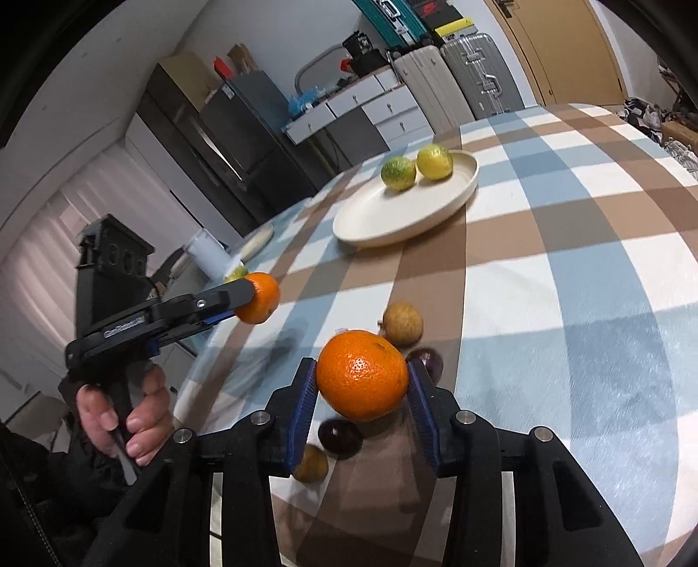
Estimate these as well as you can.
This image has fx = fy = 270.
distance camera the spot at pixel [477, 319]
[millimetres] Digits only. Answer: 156
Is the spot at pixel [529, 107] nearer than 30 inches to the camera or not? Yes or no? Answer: No
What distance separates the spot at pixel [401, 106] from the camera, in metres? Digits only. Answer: 1.339
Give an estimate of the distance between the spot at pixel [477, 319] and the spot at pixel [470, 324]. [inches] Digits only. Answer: 0.2
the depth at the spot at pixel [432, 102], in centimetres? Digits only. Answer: 126.0
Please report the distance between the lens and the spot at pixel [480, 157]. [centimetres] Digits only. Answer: 30.5
